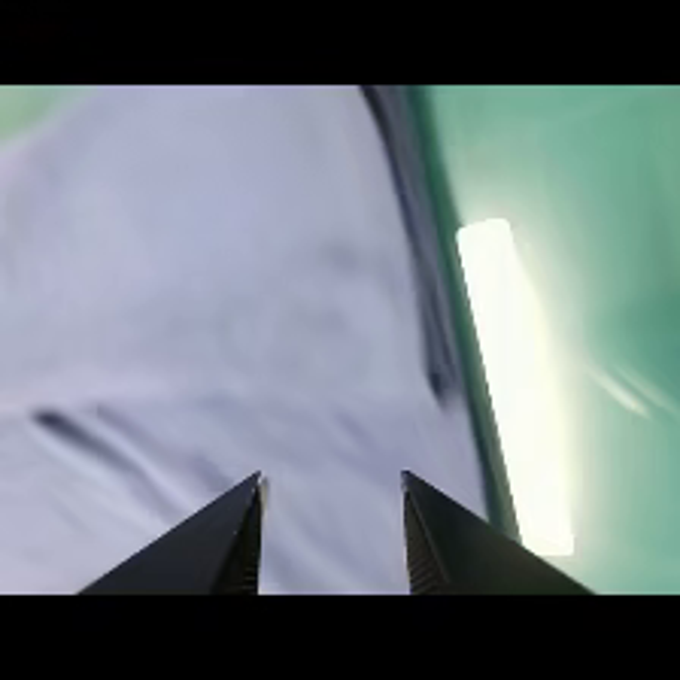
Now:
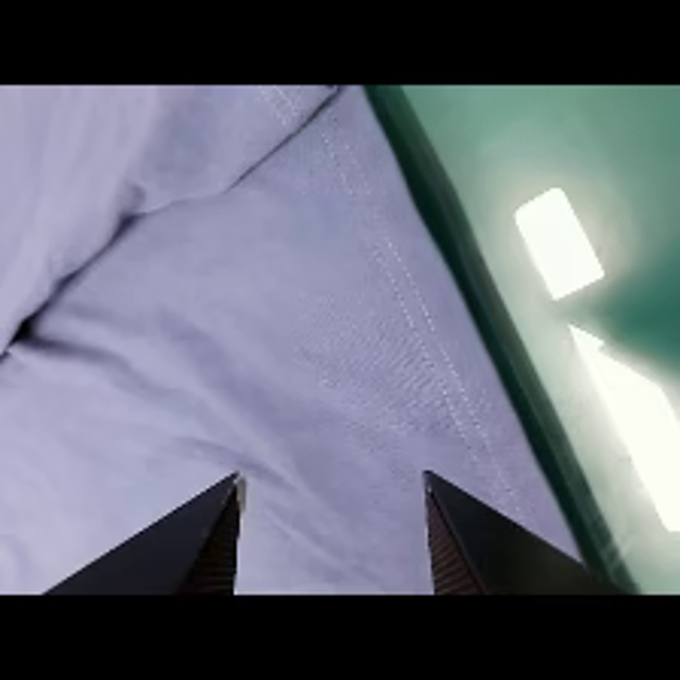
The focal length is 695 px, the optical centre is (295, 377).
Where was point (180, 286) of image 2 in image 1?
[224, 438]
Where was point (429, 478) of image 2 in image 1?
on the gripper
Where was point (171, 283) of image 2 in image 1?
[215, 432]
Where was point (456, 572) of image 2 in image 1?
on the gripper
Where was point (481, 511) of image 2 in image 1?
on the gripper
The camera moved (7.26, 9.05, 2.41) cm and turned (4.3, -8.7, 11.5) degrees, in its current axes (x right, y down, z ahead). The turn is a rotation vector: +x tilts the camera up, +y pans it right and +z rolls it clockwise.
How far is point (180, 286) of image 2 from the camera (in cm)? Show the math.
Match in image 1: (224, 438)
Lens distortion: small
Without the rotation = (224, 438) rotated by (-4.3, 8.7, -11.5) degrees = (348, 493)
Parallax in y = 493 - 286 = 207 px
Pixels from centre = 493 - 377 = 116 px
Depth = (focal length * move down - pixels from centre * move ahead) / parallax = (695 * 9.05 - 116 * 2.41) / 207 = (6289.75 - 279.56) / 207 = 6010.19 / 207 = 29.0 cm
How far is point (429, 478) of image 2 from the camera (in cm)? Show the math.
Match in image 1: it moves with the camera, so can't triangulate
Estimated depth ~ 19.1 cm
